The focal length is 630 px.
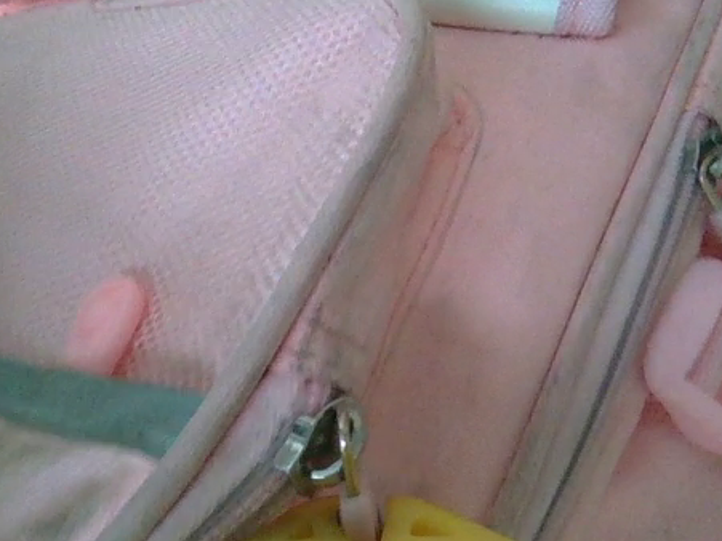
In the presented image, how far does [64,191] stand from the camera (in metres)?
0.116

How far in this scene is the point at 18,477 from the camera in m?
0.088

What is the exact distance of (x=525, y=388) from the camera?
103 mm

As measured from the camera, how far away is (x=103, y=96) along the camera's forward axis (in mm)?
125

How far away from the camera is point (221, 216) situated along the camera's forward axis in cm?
9.9

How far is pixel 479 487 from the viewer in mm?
101

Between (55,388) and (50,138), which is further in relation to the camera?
(50,138)

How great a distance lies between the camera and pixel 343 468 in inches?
3.01

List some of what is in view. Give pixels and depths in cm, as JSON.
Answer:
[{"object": "metal slider", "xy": [322, 444], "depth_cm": 7.7}, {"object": "student bag", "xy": [168, 135], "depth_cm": 11.3}]

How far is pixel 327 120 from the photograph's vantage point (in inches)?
3.85

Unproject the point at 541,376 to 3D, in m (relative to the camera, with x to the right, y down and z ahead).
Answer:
(0.030, 0.018, 0.103)

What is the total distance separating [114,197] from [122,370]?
0.110 ft

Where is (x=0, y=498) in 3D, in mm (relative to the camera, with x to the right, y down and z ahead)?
(-51, 33, 87)

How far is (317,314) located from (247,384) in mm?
13

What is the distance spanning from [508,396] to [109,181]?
0.079m

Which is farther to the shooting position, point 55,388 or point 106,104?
point 106,104

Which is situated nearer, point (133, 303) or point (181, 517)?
point (181, 517)

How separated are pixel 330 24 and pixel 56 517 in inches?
3.41
